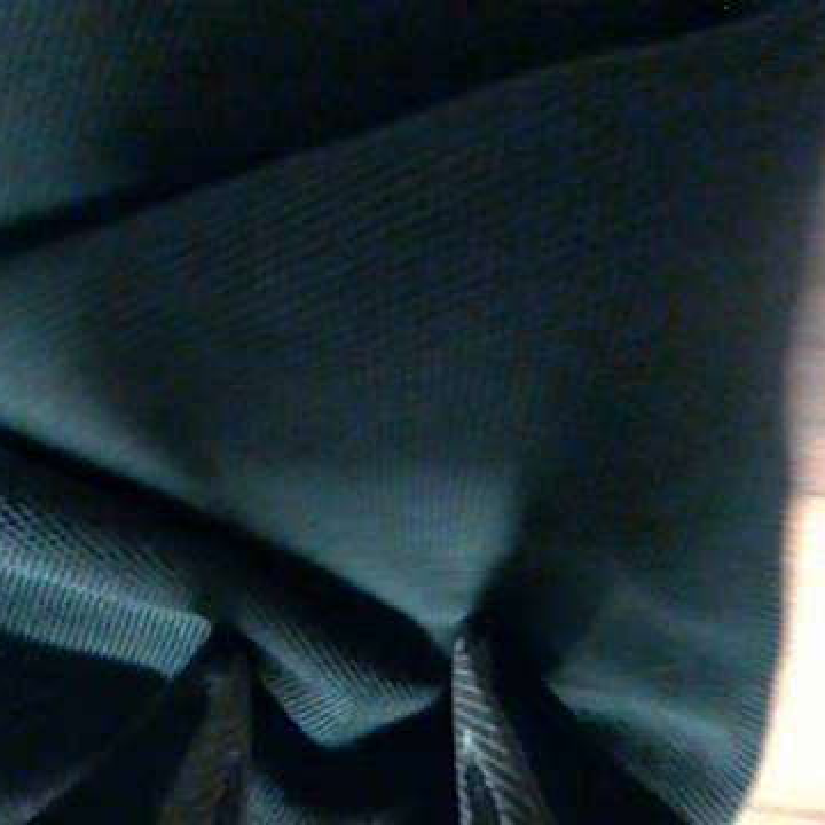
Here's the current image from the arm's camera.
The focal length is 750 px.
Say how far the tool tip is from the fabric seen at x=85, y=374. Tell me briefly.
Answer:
Approximately 5.0 cm.
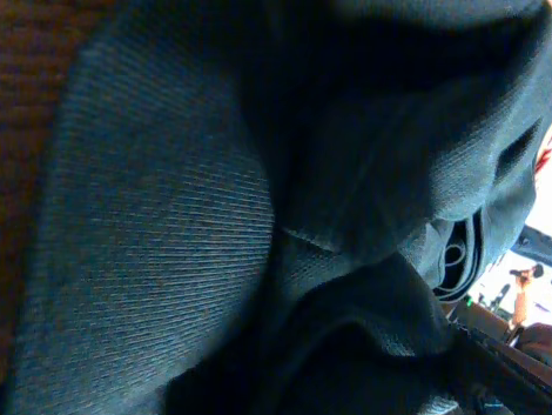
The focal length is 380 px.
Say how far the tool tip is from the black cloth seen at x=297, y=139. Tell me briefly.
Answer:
Approximately 5.2 cm.
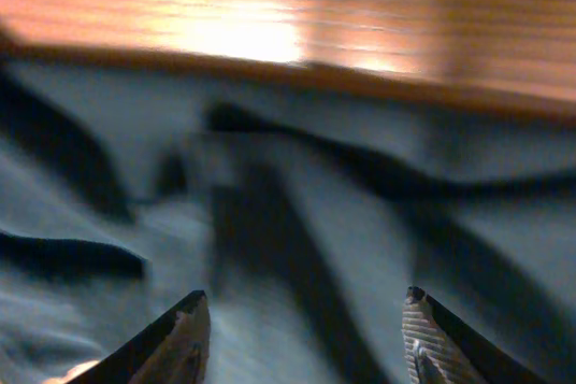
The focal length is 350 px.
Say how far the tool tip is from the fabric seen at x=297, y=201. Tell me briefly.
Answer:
Approximately 4.3 cm.
